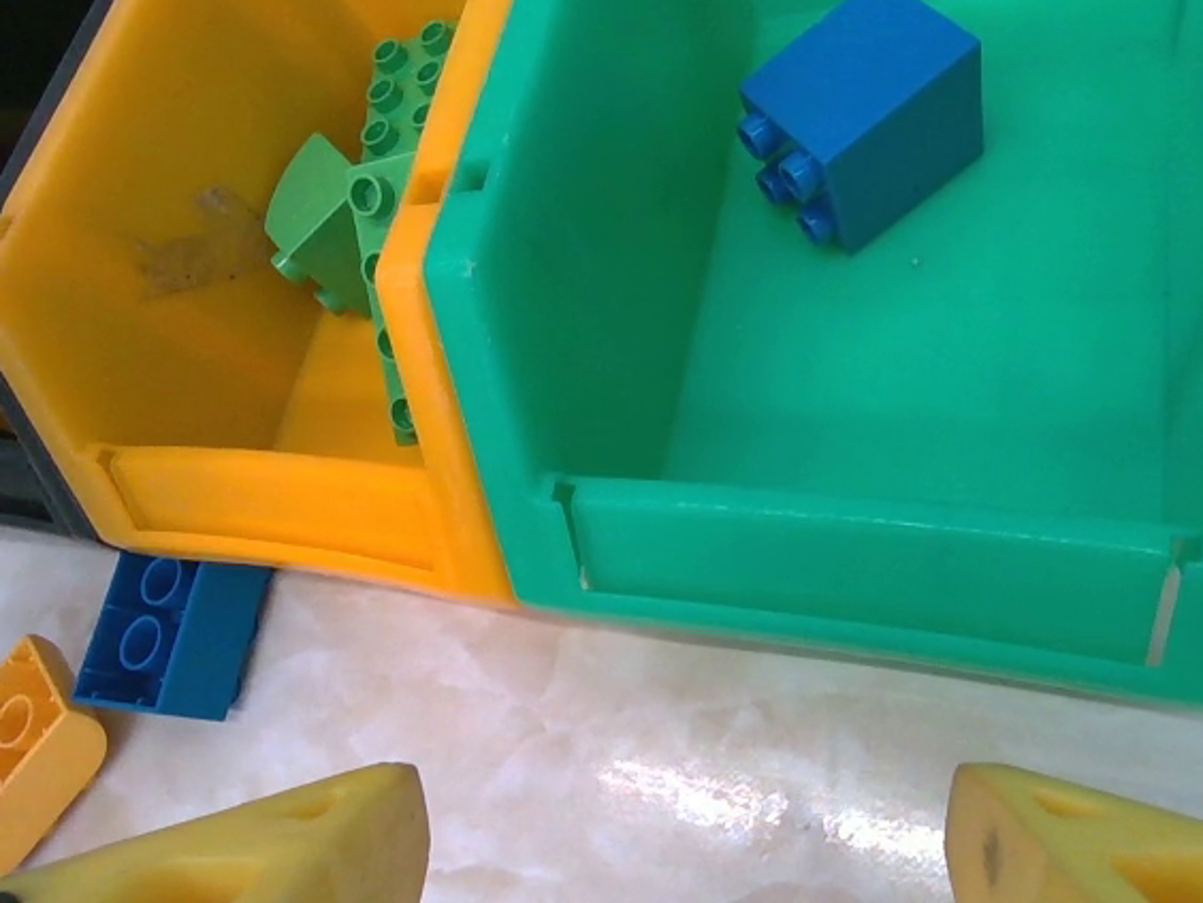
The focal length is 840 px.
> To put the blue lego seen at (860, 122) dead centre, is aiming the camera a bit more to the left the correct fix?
No.
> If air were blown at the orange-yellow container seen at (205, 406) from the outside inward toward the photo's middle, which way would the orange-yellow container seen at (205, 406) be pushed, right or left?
Right.
